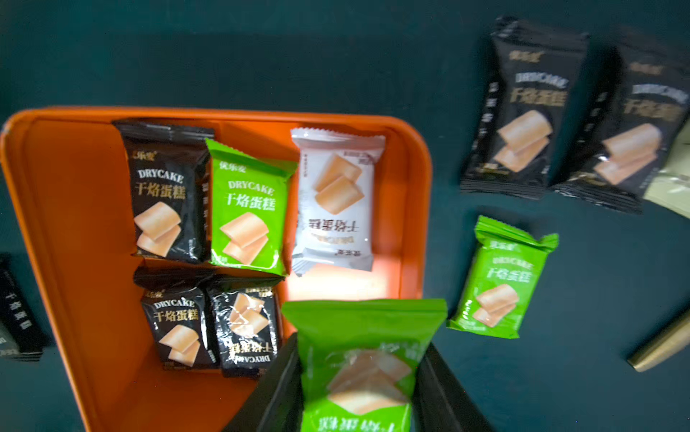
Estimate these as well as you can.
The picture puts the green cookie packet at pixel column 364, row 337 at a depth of seven centimetres.
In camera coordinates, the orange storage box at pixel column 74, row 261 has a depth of thirteen centimetres.
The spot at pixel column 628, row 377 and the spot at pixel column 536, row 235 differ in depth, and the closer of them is the spot at pixel column 536, row 235.
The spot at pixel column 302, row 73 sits fifteen centimetres from the camera.
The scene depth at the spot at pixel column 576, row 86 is fifteen centimetres.
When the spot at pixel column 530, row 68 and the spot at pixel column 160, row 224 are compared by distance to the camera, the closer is the spot at pixel column 530, row 68.
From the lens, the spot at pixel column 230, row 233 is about fifteen centimetres away.
